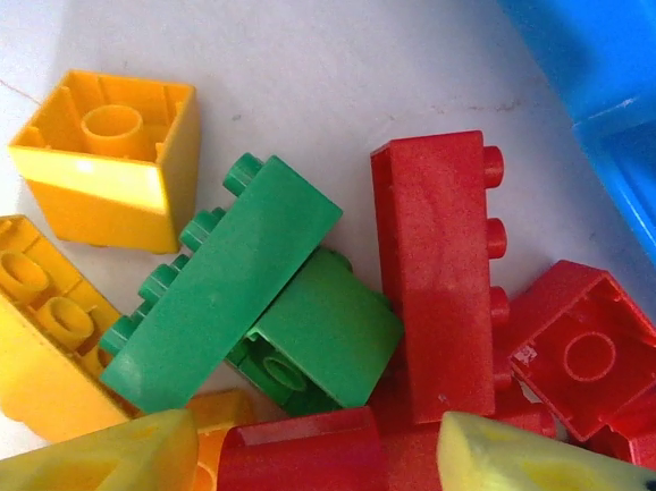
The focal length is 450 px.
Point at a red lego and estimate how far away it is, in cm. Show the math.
Location: (581, 345)
Opposite edges: (530, 387), (631, 301)
Size in the image = sqrt((631 - 530)^2 + (387 - 301)^2) = 133 px
Real size ≈ 3.1 cm
Distance = focal length * real size / size in the image = 450 * 3.1 / 133 = 10.5 cm
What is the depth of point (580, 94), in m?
0.09
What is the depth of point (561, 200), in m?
0.12
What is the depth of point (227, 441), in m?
0.09
